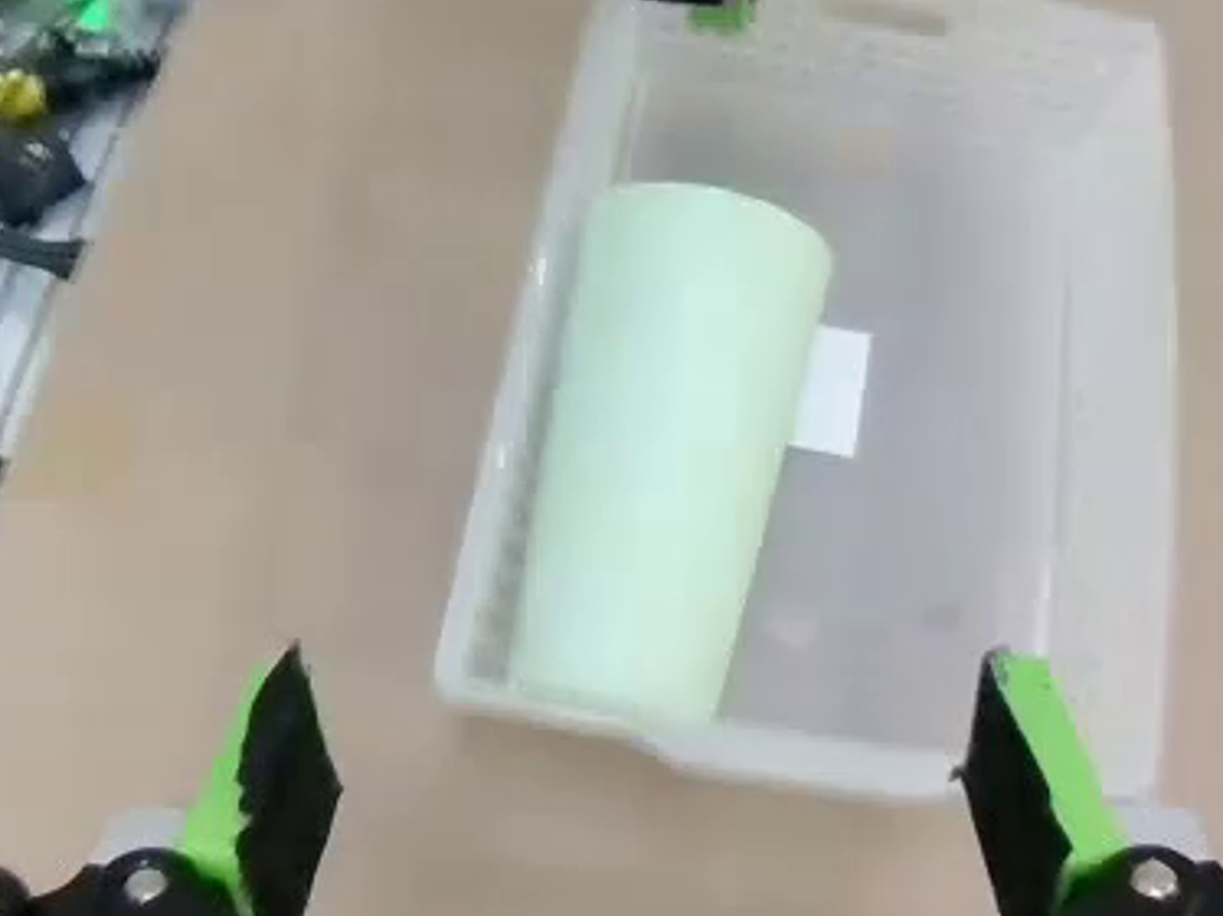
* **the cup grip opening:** 7 cm
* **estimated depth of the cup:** 33 cm
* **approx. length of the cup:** 15 cm
